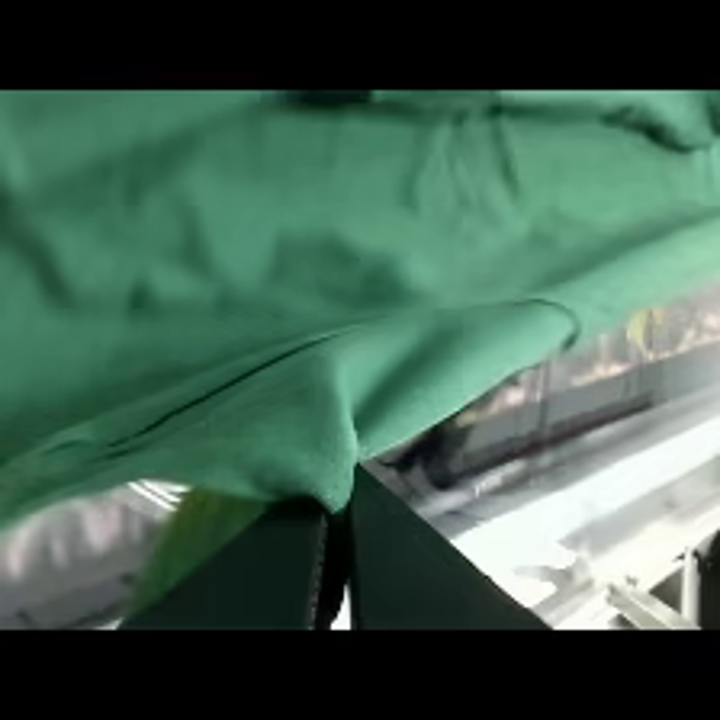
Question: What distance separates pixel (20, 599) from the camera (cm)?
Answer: 34.7 centimeters

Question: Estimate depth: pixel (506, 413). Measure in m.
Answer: 0.543 meters

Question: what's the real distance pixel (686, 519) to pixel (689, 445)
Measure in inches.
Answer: 3.0 inches

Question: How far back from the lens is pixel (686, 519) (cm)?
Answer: 73.3 centimeters

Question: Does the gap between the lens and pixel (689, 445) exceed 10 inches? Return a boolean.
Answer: True

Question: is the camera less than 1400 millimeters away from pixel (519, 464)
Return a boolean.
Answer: True

